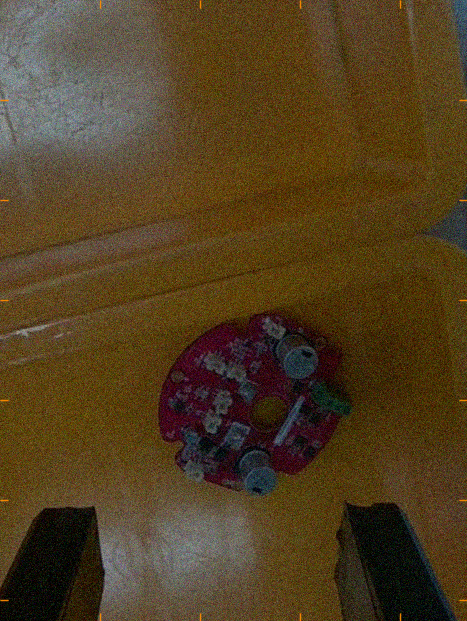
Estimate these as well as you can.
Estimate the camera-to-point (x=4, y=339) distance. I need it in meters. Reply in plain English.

Looking through the camera, point (x=4, y=339) is about 0.195 meters away.

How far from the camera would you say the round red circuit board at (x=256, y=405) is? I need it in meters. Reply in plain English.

From the lens, the round red circuit board at (x=256, y=405) is about 0.274 meters away.

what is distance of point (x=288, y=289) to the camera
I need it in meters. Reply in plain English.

Along the camera's viewing axis, point (x=288, y=289) is 0.193 meters out.

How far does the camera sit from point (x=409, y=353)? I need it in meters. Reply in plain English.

Relative to the camera, point (x=409, y=353) sits at a depth of 0.254 meters.

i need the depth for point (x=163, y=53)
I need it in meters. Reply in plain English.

The distance between the lens and point (x=163, y=53) is 0.228 meters.

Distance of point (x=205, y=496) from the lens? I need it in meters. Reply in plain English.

The depth of point (x=205, y=496) is 0.290 meters.

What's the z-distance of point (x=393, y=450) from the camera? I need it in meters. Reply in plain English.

Point (x=393, y=450) appears at a camera distance of 0.287 meters.

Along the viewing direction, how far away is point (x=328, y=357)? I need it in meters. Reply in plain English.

From the lens, point (x=328, y=357) is about 0.266 meters away.

